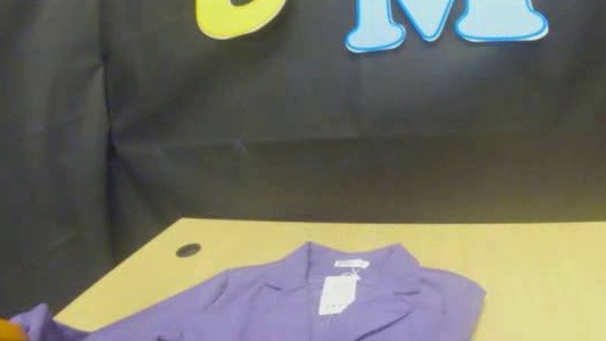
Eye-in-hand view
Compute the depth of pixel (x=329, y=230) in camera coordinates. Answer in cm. 68 centimeters
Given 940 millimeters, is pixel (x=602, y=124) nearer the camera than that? yes
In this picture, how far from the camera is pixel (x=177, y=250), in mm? 695 millimeters
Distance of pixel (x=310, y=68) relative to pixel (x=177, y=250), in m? 0.48 meters
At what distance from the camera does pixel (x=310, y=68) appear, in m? 0.68 meters
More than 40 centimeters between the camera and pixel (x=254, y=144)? yes
